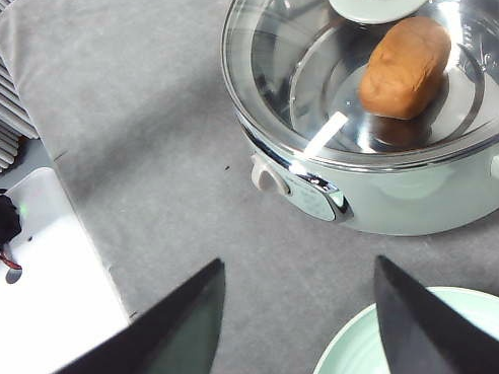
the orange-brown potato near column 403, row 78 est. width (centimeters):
6
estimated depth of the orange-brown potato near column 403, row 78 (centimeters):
33
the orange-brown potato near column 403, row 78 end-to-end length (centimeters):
8
